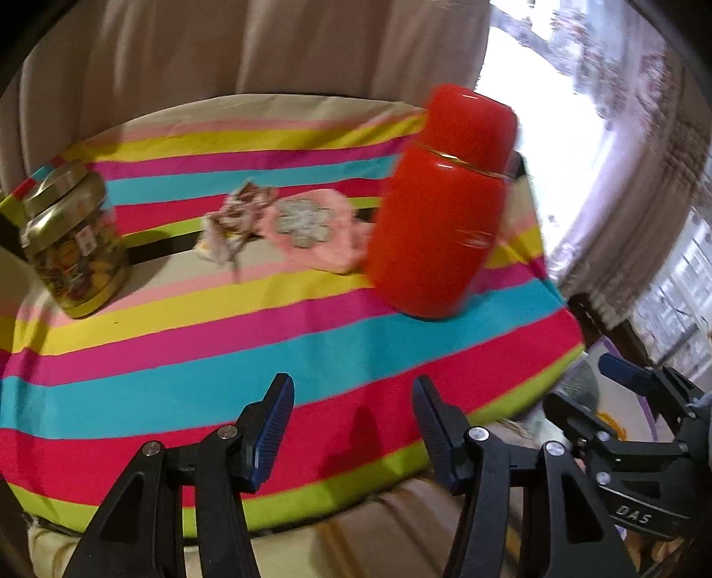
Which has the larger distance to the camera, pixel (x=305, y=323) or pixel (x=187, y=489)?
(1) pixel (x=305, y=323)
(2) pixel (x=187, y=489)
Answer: (1) pixel (x=305, y=323)
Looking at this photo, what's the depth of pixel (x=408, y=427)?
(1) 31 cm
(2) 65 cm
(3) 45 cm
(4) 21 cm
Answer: (4) 21 cm
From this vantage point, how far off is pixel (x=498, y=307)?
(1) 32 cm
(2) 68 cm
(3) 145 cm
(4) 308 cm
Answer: (1) 32 cm
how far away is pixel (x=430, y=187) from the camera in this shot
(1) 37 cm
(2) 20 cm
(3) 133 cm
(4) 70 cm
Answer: (2) 20 cm
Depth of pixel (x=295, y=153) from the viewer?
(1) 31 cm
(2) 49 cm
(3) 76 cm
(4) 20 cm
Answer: (2) 49 cm
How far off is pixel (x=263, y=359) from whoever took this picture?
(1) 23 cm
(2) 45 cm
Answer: (1) 23 cm
